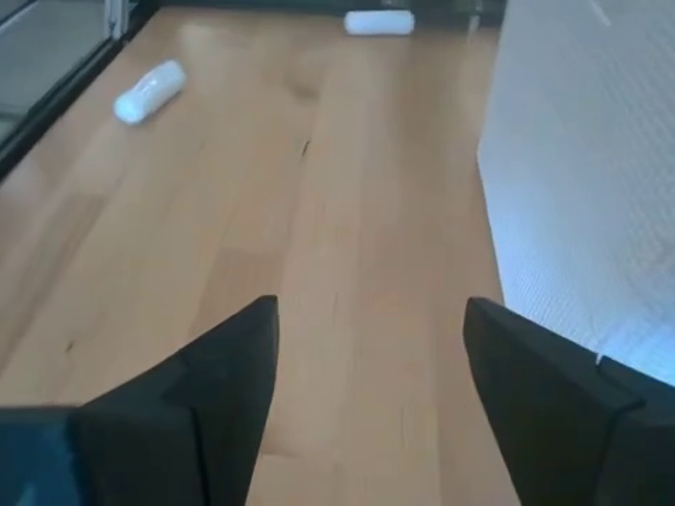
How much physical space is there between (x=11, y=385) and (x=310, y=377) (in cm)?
15.7

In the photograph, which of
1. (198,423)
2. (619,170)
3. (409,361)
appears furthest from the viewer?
(409,361)

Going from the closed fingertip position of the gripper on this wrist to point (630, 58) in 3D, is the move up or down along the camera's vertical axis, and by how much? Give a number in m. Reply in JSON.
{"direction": "up", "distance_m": 0.081}

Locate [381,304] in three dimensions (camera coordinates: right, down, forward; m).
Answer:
(0.027, 0.032, 0.282)

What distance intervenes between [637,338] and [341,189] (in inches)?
9.62

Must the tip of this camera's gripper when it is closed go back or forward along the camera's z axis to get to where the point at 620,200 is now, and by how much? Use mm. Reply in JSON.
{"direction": "forward", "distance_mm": 40}

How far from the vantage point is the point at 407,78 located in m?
0.485

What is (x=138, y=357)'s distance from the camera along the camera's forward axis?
249 millimetres

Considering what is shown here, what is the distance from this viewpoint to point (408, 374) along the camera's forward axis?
0.250m

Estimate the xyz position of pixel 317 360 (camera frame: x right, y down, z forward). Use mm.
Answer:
(-12, 60, 253)

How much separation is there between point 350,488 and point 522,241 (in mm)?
156

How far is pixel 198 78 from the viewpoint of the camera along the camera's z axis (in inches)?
18.37

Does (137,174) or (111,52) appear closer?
(137,174)

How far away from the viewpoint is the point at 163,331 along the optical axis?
0.261 m

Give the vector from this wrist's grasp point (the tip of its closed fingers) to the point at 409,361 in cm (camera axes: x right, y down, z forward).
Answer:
(3.2, 4.2, 14.6)

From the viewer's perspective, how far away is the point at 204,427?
0.212 feet

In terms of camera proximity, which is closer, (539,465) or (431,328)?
(539,465)

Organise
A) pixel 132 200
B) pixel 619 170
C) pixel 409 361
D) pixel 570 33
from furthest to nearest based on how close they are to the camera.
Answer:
1. pixel 132 200
2. pixel 409 361
3. pixel 570 33
4. pixel 619 170

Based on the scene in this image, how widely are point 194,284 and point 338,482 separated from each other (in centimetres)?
14.6

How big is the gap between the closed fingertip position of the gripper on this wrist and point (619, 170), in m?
0.104

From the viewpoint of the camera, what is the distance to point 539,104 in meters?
0.232

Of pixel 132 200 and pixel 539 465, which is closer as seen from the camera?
pixel 539 465

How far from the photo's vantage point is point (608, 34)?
16.1 cm

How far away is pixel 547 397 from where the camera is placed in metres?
0.073

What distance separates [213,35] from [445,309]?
0.447 m

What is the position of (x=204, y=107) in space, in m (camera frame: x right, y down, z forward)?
(-0.126, -0.138, 0.429)

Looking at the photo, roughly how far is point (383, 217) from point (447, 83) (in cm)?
22.7
